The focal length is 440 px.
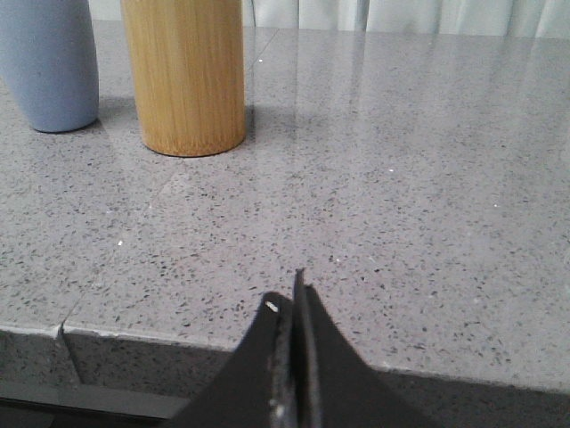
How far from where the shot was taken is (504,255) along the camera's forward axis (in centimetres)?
23.0

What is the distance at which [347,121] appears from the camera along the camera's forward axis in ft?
1.262

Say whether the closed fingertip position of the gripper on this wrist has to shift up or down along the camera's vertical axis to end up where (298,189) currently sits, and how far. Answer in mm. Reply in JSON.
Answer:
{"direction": "up", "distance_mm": 41}

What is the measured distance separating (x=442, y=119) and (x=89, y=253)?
30.8 cm

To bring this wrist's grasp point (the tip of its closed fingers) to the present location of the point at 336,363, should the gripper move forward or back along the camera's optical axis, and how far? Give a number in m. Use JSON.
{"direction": "back", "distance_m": 0.038}

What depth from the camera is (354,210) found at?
10.38 inches

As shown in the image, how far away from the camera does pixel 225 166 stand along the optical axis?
31.0cm

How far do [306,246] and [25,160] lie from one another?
21.9cm

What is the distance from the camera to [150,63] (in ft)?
0.948

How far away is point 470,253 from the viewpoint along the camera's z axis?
231 millimetres

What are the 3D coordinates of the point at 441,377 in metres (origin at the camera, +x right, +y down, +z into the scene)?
(0.061, 0.066, 0.168)

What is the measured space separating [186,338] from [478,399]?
117mm

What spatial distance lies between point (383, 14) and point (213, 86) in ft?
1.616

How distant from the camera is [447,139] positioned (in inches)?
13.92

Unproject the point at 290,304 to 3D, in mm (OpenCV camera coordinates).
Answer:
(2, 24, 104)

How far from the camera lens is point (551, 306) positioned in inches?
7.86

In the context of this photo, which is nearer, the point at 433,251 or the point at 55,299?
the point at 55,299

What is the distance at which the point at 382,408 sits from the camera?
6.5 cm

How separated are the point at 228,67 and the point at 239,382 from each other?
0.260 m

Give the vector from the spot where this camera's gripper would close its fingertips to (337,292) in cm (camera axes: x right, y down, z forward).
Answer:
(2.3, 0.9, 8.9)

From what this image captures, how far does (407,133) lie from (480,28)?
435 millimetres

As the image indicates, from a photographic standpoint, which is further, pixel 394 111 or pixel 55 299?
pixel 394 111

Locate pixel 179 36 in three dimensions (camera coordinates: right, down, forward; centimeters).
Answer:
(-6.4, -10.5, 27.6)

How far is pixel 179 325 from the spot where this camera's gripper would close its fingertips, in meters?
0.087

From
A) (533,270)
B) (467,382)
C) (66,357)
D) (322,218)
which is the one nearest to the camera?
(467,382)

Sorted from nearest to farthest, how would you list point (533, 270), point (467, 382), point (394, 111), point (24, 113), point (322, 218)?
point (467, 382) < point (533, 270) < point (322, 218) < point (24, 113) < point (394, 111)

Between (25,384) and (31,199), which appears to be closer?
(25,384)
